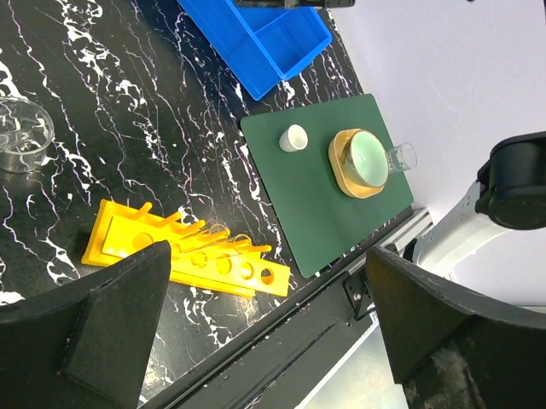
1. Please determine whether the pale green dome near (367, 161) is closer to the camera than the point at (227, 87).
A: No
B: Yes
A: No
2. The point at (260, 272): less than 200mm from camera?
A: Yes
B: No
B: No
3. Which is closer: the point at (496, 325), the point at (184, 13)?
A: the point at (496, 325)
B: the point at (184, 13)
A: the point at (496, 325)
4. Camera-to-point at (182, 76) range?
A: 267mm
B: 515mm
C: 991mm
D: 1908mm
B: 515mm
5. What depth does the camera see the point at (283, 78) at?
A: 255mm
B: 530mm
B: 530mm
